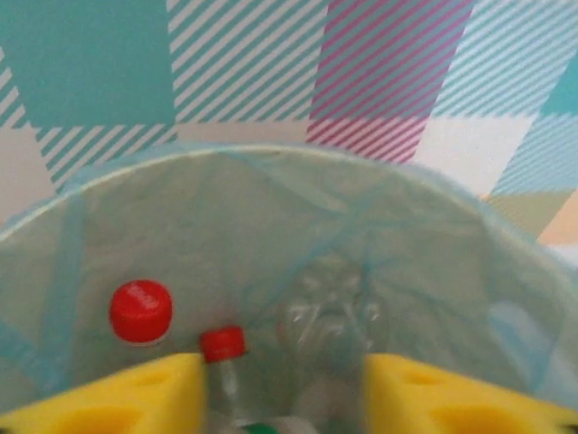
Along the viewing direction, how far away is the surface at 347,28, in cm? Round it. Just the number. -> 27
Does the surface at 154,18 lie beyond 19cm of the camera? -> yes
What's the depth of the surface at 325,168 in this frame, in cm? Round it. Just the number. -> 23
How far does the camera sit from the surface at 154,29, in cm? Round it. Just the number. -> 25
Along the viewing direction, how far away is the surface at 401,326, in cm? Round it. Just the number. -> 27
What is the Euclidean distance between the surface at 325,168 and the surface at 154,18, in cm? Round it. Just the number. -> 12
